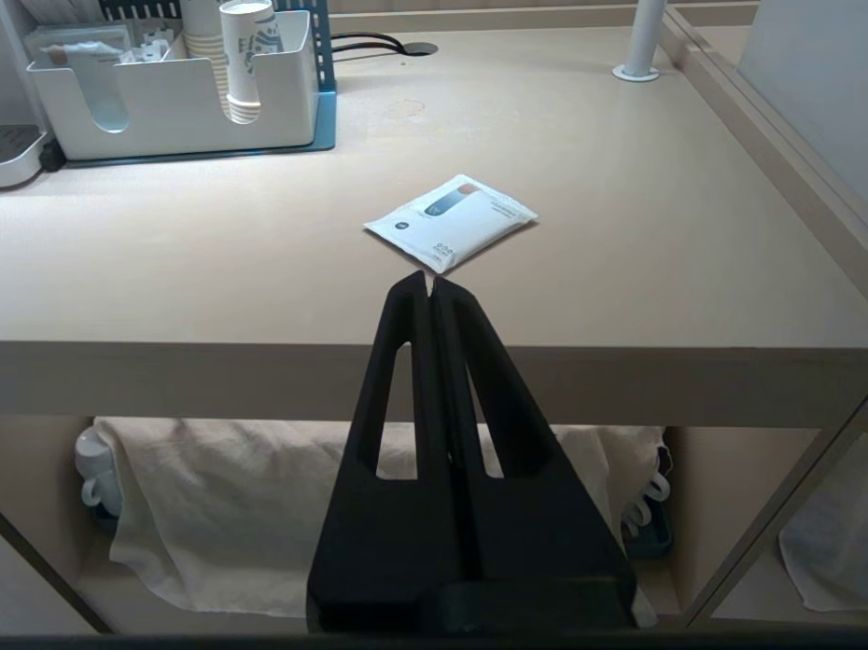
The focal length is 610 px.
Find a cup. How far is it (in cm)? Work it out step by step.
Pixel: (249, 17)
Endpoints: (226, 52), (282, 46)
Size in pixels = √((282 - 226)² + (52 - 46)²) = 56 px
Real size ≈ 5.5 cm
Depth = focal length · real size / size in pixels = 610 · 5.5 / 56 = 59.9 cm
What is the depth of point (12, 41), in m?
0.597
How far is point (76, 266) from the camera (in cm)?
52.7
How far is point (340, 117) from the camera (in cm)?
71.6
